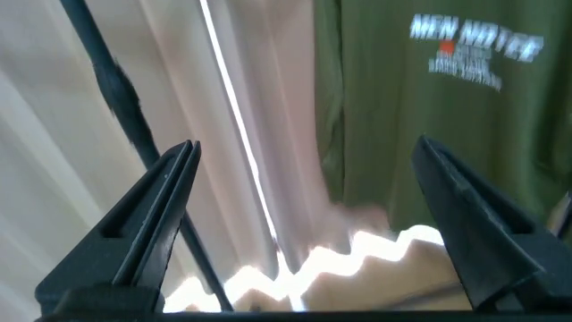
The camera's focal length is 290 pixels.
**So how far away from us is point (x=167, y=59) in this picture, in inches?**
20.4

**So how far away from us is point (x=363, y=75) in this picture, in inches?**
21.0

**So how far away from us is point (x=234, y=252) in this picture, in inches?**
31.4

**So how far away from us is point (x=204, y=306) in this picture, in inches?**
35.6

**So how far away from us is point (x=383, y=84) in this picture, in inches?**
20.6

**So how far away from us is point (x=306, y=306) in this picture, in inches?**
34.0

